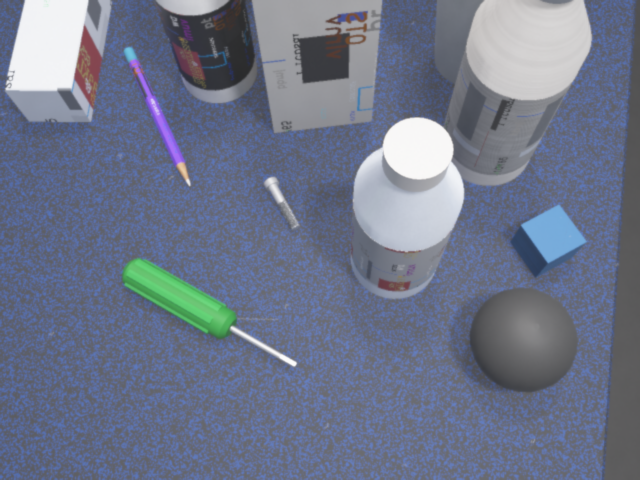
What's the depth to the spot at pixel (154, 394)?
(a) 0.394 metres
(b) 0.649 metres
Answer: (a)
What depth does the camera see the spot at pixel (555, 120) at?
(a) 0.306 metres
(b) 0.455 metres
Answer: (b)
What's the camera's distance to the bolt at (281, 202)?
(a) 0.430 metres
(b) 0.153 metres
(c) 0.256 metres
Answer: (a)
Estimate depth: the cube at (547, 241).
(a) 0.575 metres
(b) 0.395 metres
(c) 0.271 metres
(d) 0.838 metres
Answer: (b)
